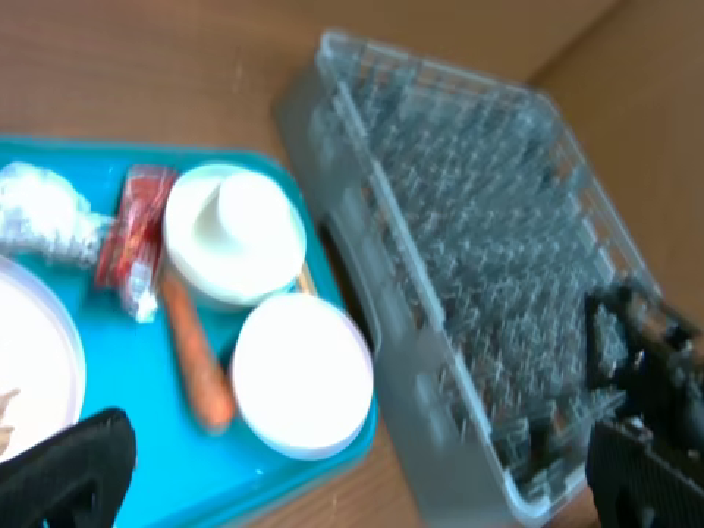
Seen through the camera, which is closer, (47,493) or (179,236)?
(47,493)

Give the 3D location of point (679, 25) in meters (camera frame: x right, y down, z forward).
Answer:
(0.561, -0.408, 0.795)

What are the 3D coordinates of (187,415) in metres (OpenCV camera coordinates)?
(-0.118, 0.109, 0.344)

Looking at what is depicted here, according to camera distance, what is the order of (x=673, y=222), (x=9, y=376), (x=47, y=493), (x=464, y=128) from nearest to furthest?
1. (x=47, y=493)
2. (x=9, y=376)
3. (x=464, y=128)
4. (x=673, y=222)

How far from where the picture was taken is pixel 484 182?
0.626 m

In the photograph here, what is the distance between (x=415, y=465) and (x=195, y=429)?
19.2 cm

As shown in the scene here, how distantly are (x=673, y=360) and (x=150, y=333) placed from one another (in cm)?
38.2

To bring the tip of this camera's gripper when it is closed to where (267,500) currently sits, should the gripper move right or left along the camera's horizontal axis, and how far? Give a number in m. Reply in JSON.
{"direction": "left", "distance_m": 0.061}

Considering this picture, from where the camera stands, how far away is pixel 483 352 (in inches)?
18.62

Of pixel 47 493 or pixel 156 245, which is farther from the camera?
pixel 156 245

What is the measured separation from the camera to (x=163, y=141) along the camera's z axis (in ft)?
1.453

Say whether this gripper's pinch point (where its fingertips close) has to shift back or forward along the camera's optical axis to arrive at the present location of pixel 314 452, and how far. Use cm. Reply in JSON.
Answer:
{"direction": "forward", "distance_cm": 24.6}

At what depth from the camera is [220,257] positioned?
35.3cm

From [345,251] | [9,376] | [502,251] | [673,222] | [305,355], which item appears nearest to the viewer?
[9,376]

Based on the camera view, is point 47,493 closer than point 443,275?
Yes

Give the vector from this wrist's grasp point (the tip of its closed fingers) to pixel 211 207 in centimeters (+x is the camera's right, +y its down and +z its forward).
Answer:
(-10.2, -7.5, 25.2)

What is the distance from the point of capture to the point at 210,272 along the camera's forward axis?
1.147ft

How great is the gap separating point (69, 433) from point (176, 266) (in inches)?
11.37

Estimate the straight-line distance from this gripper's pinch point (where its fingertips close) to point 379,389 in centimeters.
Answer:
35.8

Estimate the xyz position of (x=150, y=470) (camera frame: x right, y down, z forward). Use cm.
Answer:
(-13.3, 13.6, 31.6)

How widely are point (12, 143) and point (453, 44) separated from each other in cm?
70.8

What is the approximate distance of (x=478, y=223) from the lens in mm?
573

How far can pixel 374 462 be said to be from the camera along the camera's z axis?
1.355 ft

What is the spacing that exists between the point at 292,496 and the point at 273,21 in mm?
563

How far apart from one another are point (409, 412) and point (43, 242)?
31.1 centimetres

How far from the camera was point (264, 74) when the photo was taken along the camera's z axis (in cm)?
56.8

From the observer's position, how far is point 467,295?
0.500m
